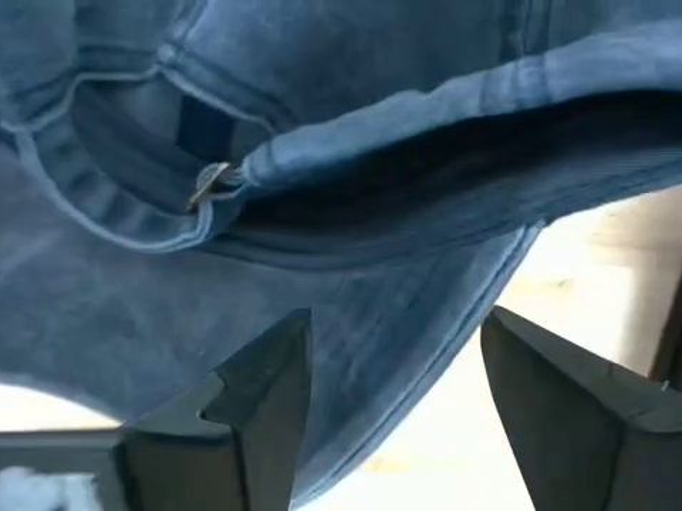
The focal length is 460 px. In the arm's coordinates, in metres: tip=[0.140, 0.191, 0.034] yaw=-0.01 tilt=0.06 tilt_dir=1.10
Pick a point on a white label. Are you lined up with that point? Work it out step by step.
White label: pixel (22, 490)
Going straight down, the gripper lands at: (399, 297)
Error right in the image ≈ -0.040 m
Error up in the image ≈ 0.022 m (measured in the arm's xy plane; from this camera angle, the point appears below the landing spot)
Image right, in the arm's axes = (cos(yaw), sin(yaw)) = (cos(-0.01), sin(-0.01)) = (1.000, -0.010)
Image up, in the arm's axes = (-sin(yaw), cos(yaw)) = (0.010, 1.000)
Move = error right × image right + error up × image up = -0.040 × (1.000, -0.010) + 0.022 × (0.010, 1.000) = (-0.040, 0.022) m
Goal = tip + move = (0.140, 0.191) + (-0.040, 0.022) = (0.100, 0.213) m
Distance to move = √((-0.040)² + 0.022²) = 0.046 m
Lined up (within 0.02 m)? 0.046 ≥ 0.02, so no
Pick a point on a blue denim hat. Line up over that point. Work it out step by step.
Blue denim hat: pixel (442, 121)
Going straight down, the gripper lands at: (399, 297)
Error right in the image ≈ 0.007 m
Error up in the image ≈ 0.047 m
Image right, in the arm's axes = (cos(yaw), sin(yaw)) = (cos(-0.01), sin(-0.01)) = (1.000, -0.010)
Image up, in the arm's axes = (-sin(yaw), cos(yaw)) = (0.010, 1.000)
Move = error right × image right + error up × image up = 0.007 × (1.000, -0.010) + 0.047 × (0.010, 1.000) = (0.007, 0.047) m
Goal = tip + move = (0.140, 0.191) + (0.007, 0.047) = (0.147, 0.238) m
Distance to move = √(0.007² + 0.047²) = 0.048 m
Lined up before the move (within 0.02 m)? 0.048 ≥ 0.02, so no
